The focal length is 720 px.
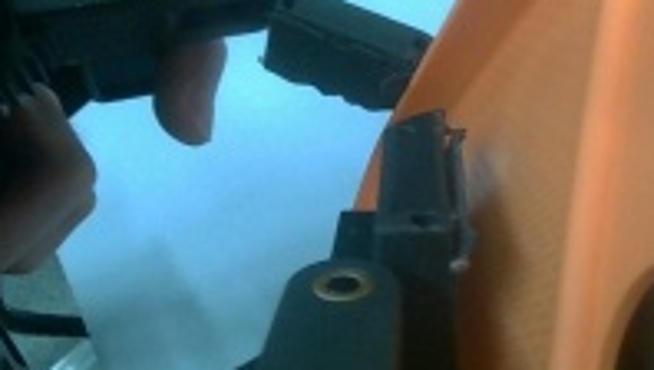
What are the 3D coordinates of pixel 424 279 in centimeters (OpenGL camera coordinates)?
(1.1, -1.0, -7.8)

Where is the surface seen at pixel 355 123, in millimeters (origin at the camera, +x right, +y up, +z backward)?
(15, 30, -348)

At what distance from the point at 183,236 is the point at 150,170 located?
72 mm

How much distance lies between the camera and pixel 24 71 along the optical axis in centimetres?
13.9

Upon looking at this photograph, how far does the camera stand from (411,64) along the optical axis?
0.139 m

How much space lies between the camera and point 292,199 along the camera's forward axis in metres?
0.339

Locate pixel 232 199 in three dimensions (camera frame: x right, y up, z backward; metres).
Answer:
(-0.045, -0.007, -0.364)

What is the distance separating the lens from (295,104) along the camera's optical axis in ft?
1.267

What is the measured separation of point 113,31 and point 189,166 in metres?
0.263

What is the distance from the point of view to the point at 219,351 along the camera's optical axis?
305 mm

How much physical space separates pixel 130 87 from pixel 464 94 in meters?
0.078

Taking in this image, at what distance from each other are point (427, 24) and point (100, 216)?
0.694ft

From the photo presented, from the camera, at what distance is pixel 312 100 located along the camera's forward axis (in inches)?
14.93

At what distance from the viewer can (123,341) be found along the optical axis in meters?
0.342

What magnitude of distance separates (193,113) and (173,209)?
232mm

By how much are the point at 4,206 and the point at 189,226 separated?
19.4 centimetres

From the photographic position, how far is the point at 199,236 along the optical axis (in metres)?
0.359

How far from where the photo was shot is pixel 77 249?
1.354 ft
